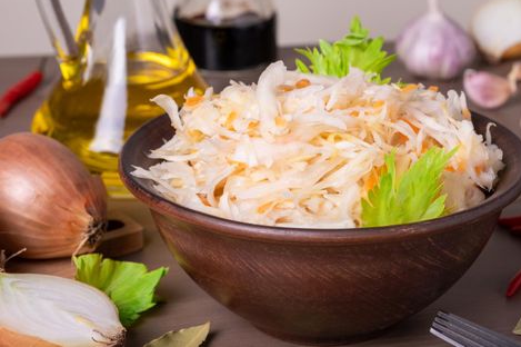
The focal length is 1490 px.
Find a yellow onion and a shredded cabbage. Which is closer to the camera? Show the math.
Yellow onion: pixel (508, 26), depth ~ 102.9 cm
Shredded cabbage: pixel (313, 148), depth ~ 61.6 cm
Compare the depths: 61.6 < 102.9
Answer: shredded cabbage
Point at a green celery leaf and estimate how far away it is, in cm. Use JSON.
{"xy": [348, 55], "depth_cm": 71.3}
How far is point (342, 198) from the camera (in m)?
0.607
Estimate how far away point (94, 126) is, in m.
0.776
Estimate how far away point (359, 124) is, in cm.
62.9
